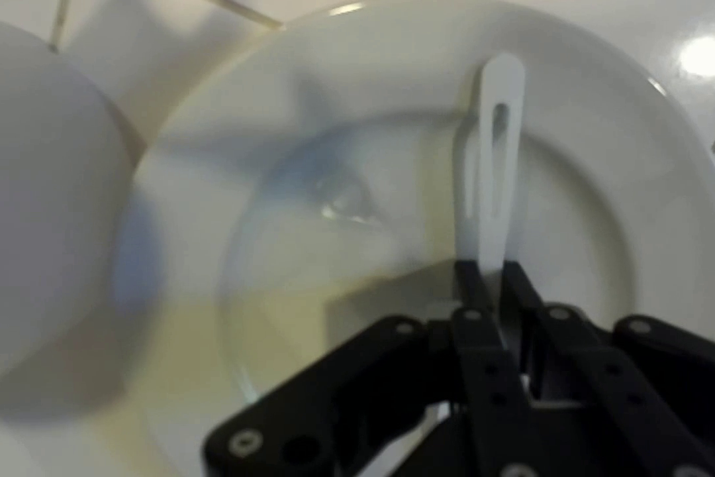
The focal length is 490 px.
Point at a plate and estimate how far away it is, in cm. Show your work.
Position in the image: (287, 239)
Opposite edges: (114, 277), (697, 137)
Size in the image = sqrt((697 - 114)**2 + (277 - 137)**2) = 600 px
Real size ~ 19.5 cm
Depth = focal length * real size / size in the image = 490 * 19.5 / 600 = 15.9 cm
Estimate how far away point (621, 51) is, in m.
0.147
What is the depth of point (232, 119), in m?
0.154
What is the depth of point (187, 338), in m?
0.174
